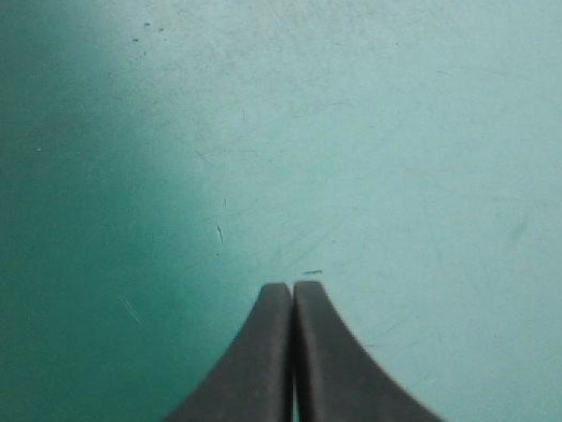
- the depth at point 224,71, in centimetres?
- The depth is 30.6 cm.
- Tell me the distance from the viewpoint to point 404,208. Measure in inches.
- 10.5 in.
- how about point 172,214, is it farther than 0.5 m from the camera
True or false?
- False
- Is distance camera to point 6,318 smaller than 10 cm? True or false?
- False
